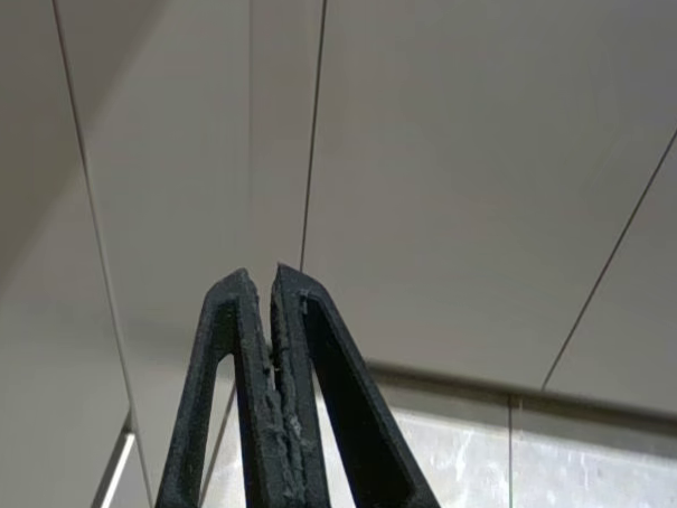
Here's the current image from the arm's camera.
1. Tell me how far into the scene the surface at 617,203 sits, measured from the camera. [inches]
Approximately 30.7 in.
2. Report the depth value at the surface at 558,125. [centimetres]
Approximately 73.0 cm.
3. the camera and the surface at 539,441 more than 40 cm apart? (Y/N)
Y.
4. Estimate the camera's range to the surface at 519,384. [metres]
Approximately 0.998 m.
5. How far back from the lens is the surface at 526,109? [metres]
Approximately 0.719 m.
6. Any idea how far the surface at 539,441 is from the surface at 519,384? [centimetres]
Approximately 11.0 cm.
